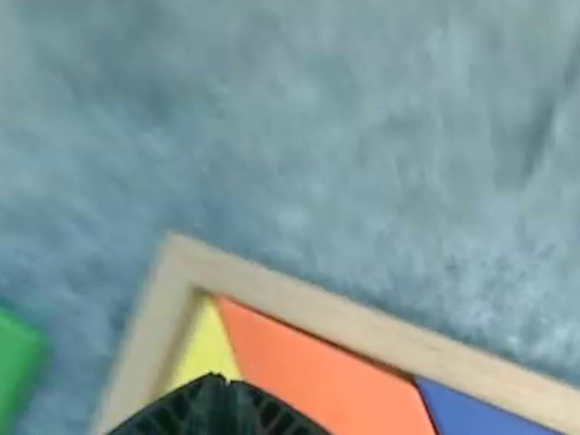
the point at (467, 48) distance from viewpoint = 161 millimetres
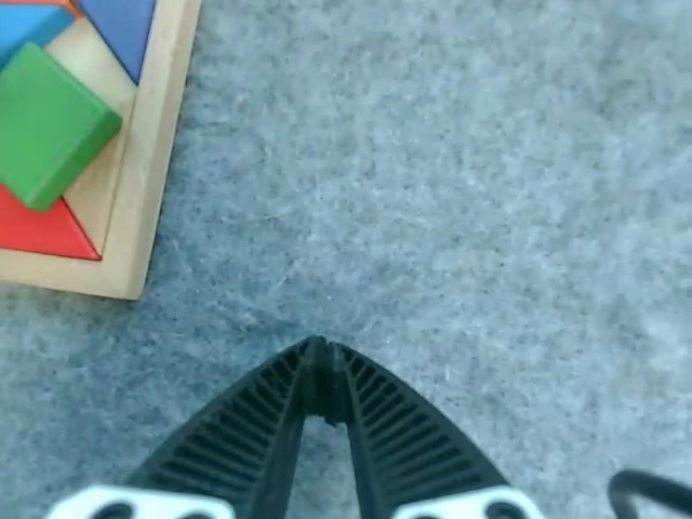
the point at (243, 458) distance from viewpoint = 87 millimetres
